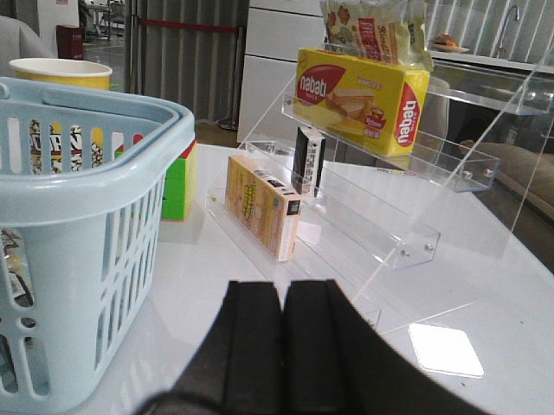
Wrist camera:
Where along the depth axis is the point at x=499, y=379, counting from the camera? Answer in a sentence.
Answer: Relative to the camera, the point at x=499, y=379 sits at a depth of 37.8cm.
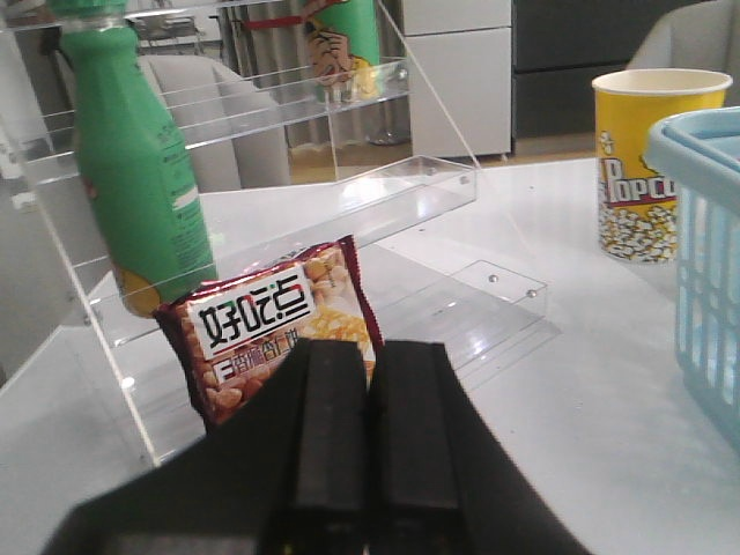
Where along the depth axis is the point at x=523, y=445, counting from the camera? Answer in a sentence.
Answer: Relative to the camera, the point at x=523, y=445 sits at a depth of 38.4cm.
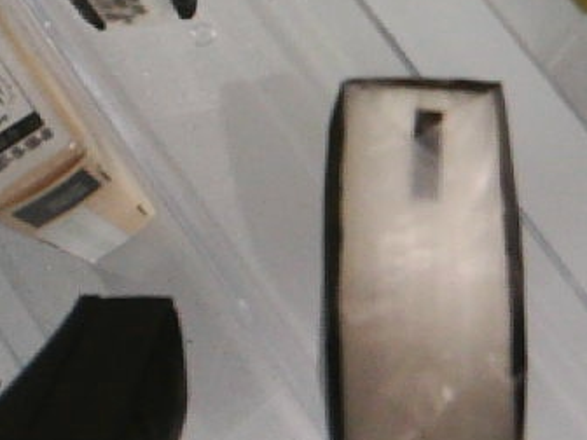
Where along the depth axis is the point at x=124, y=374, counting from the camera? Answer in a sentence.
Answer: Relative to the camera, the point at x=124, y=374 sits at a depth of 10.0cm.
